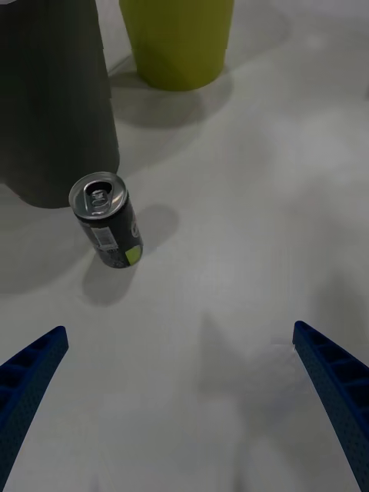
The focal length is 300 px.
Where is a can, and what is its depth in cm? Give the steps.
Pixel: (105, 209)
Opposite edges: (85, 232), (132, 208)
Apparent size = sqrt((132 - 85)**2 + (232 - 208)**2) = 53 px
Actual size ~ 4.9 cm
Distance from the camera = focal length * actual size / apparent size = 300 * 4.9 / 53 = 27.7 cm
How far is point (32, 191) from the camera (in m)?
0.357
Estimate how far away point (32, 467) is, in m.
0.258
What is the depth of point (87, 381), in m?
0.290
